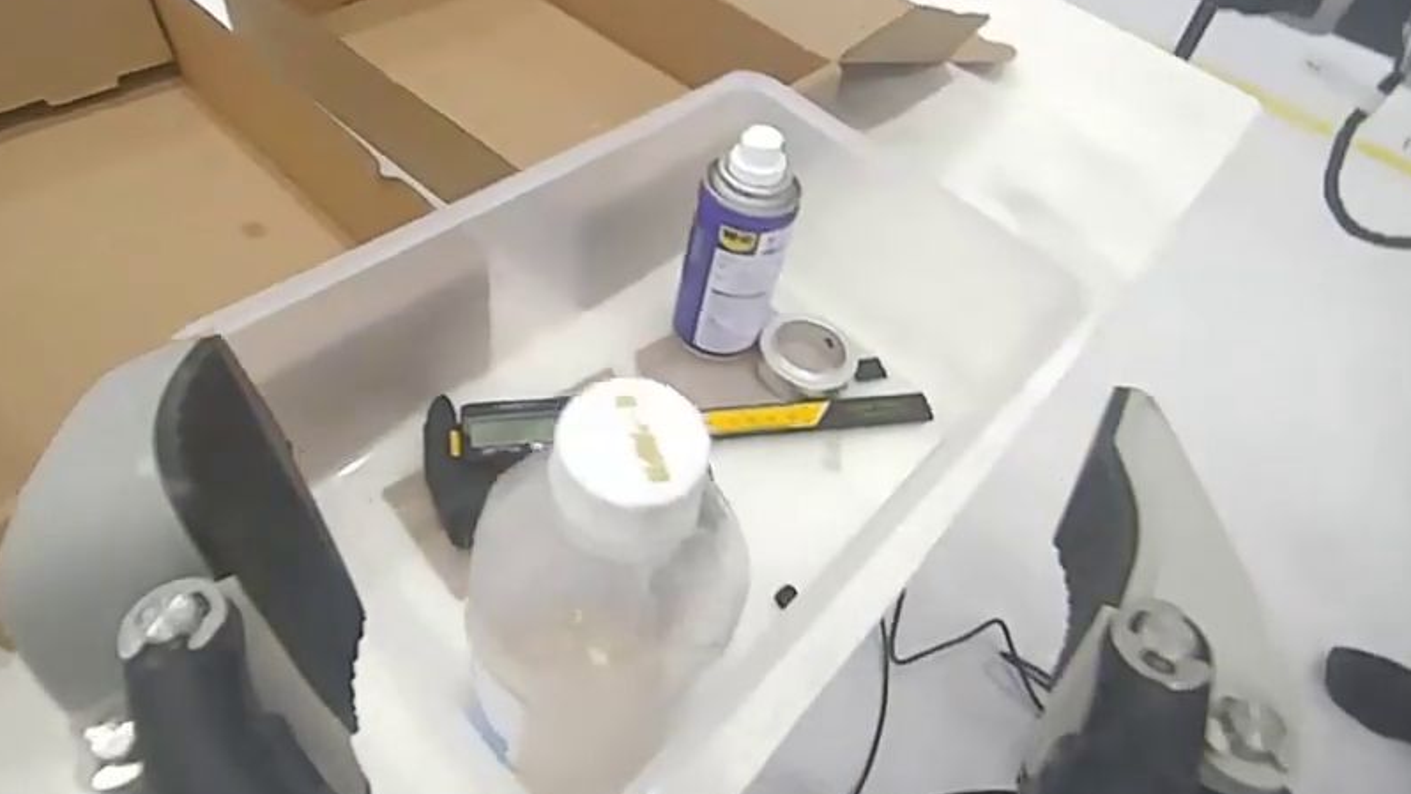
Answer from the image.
How wide do my fingers need to spread to hold the spray can? Tell me briefly. -> Something like 42 mm.
How far is the spray can from where the picture was taken? Tell me briefly. -> Maybe 364 mm.
